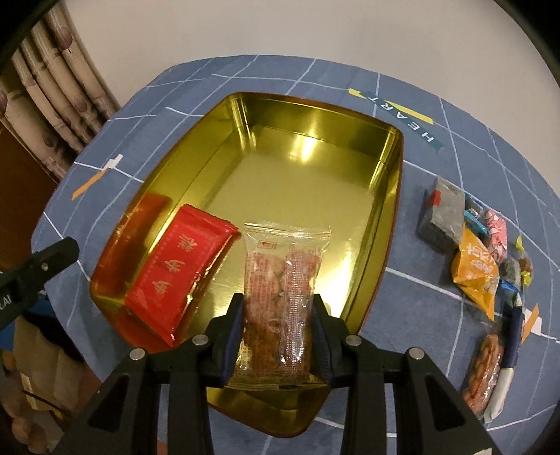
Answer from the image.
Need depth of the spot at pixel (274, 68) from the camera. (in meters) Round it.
0.29 m
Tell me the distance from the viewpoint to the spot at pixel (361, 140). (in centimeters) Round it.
17 cm
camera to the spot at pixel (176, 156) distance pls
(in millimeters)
159 mm
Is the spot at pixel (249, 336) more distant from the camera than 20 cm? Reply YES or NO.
NO
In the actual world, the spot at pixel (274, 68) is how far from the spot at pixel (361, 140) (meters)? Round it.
0.26 m
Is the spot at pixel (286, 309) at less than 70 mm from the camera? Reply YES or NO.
NO
